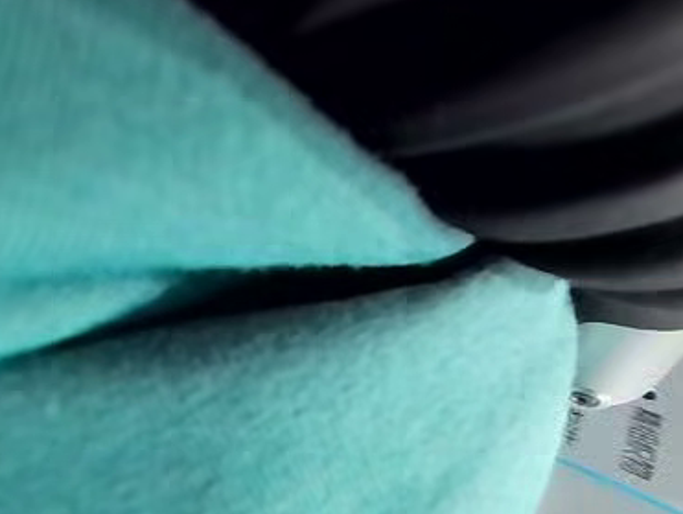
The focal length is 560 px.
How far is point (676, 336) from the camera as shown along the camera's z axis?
0.365 ft

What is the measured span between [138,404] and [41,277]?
0.017 metres

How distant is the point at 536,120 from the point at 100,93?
0.044 m

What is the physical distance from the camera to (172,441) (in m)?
0.059

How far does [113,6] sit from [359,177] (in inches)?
1.18

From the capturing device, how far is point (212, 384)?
60mm

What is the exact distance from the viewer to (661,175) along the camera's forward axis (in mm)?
62

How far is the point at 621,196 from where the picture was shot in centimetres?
6.4

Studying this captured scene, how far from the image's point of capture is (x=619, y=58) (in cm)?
5.5

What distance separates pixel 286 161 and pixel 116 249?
0.80 inches

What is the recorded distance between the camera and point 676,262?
0.240 ft

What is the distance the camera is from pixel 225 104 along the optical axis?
0.191 ft

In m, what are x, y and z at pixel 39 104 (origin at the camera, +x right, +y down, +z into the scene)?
(-0.028, -0.014, 0.052)

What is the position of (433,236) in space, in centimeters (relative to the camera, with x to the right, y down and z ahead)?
(1.1, -0.2, 7.2)

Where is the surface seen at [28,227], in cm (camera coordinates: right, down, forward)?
(-3.0, -0.3, 5.3)

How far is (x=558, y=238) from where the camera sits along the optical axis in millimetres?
71

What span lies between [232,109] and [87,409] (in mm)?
35

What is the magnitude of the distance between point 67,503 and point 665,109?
0.240ft
